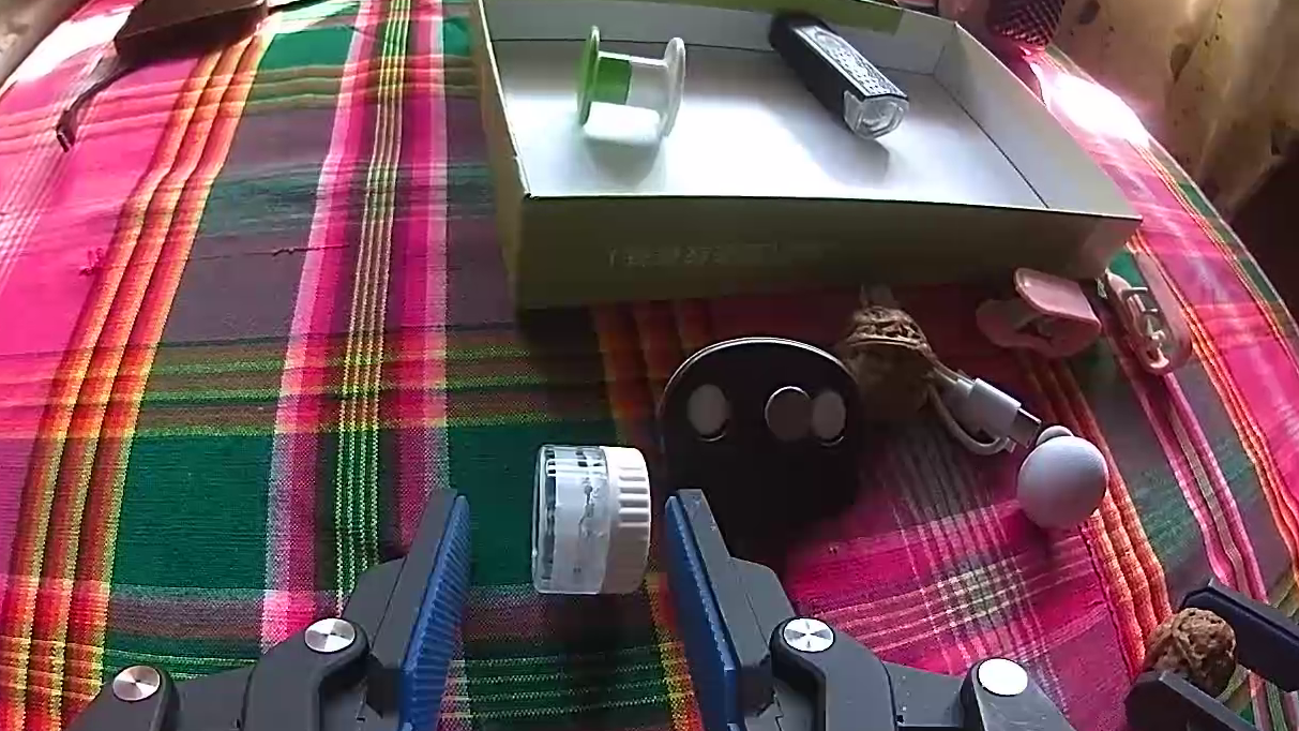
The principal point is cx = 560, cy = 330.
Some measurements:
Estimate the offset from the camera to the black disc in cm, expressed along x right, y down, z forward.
[4.1, 1.5, 12.9]
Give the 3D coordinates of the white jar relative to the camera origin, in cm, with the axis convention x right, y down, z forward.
[0.5, 2.9, 10.6]
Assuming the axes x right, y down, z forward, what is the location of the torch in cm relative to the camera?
[10.7, -10.3, 22.6]
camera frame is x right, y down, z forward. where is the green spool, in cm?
[2.1, -8.2, 20.0]
